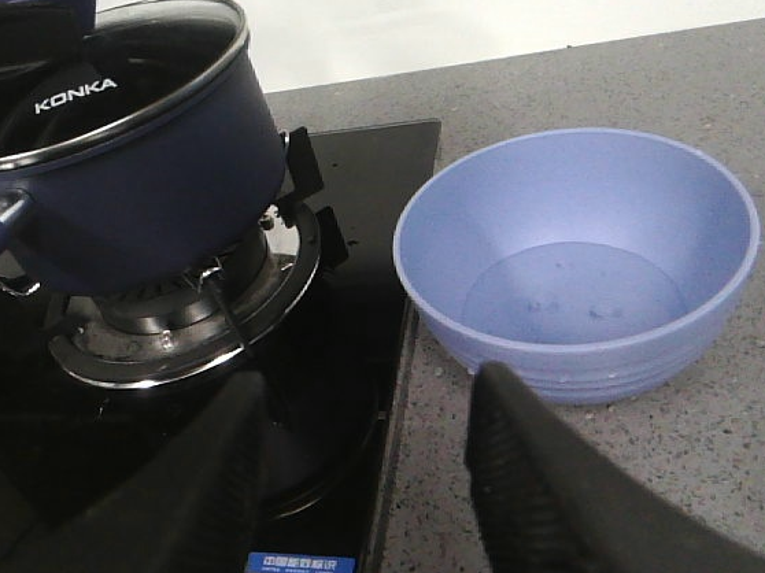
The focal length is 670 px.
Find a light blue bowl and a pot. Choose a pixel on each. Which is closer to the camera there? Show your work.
Light blue bowl: pixel (581, 257), depth ≈ 35.7 cm
Pot: pixel (135, 163), depth ≈ 29.8 cm
Comparison: 29.8 < 35.7
Closer to the camera: pot
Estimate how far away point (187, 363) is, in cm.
36.6
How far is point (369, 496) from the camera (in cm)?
28.4
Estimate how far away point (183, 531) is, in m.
0.068
